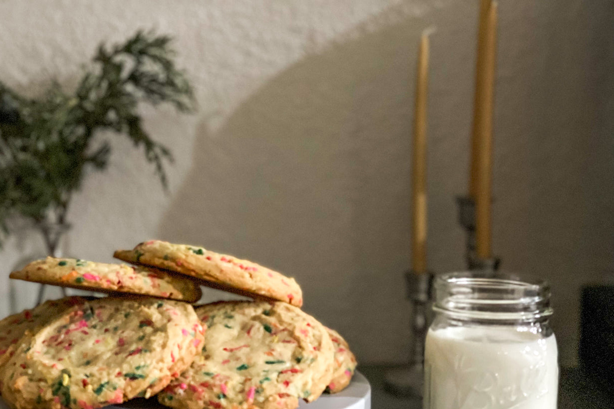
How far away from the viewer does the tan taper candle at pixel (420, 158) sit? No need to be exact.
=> 93 centimeters
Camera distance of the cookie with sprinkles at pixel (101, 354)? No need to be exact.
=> 64 centimeters
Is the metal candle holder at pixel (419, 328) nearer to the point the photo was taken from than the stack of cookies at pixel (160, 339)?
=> no
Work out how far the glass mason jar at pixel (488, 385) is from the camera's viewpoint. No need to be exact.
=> 65 centimeters
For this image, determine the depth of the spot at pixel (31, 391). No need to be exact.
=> 61 centimeters
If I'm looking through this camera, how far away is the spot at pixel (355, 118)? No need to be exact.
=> 105 centimeters
